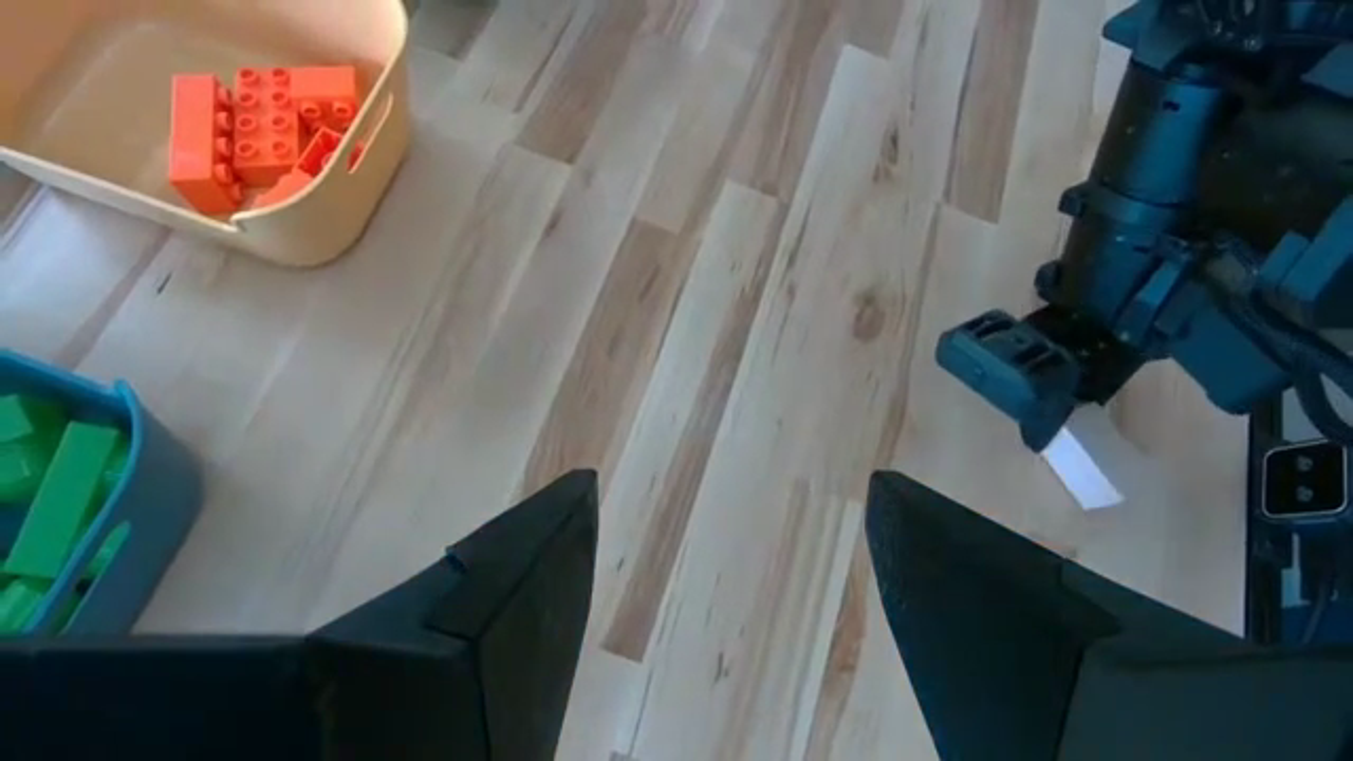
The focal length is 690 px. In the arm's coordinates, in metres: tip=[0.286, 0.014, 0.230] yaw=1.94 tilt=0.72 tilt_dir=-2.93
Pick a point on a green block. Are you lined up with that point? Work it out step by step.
Green block: at (64, 508)
Going straight down, the gripper lands at: (635, 600)
Offset right in the picture ≈ -0.243 m
Offset up in the picture ≈ 0.031 m
Picture right, in the arm's axes = (cos(yaw), sin(yaw)) = (cos(1.94), sin(1.94)) = (-0.361, 0.933)
Picture up, in the arm's axes = (-sin(yaw), cos(yaw)) = (-0.933, -0.361)
Move = offset right × picture right + offset up × picture up = -0.243 × (-0.361, 0.933) + 0.031 × (-0.933, -0.361) = (0.059, -0.238) m
New position = tip + move = (0.286, 0.014) + (0.059, -0.238) = (0.345, -0.224) m
Distance to move = √(0.059² + (-0.238)²) = 0.245 m
Lined up (within 0.02 m)? 0.245 ≥ 0.02, so no
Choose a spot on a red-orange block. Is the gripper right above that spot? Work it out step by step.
Red-orange block: at (204, 180)
Going straight down, the gripper lands at: (635, 600)
Offset right in the picture ≈ -0.226 m
Offset up in the picture ≈ 0.196 m
Picture right, in the arm's axes = (cos(yaw), sin(yaw)) = (cos(1.94), sin(1.94)) = (-0.361, 0.933)
Picture up, in the arm's axes = (-sin(yaw), cos(yaw)) = (-0.933, -0.361)
Move = offset right × picture right + offset up × picture up = -0.226 × (-0.361, 0.933) + 0.196 × (-0.933, -0.361) = (-0.101, -0.282) m
New position = tip + move = (0.286, 0.014) + (-0.101, -0.282) = (0.185, -0.268) m
Distance to move = √((-0.101)² + (-0.282)²) = 0.300 m
Lined up (within 0.02 m)? 0.300 ≥ 0.02, so no
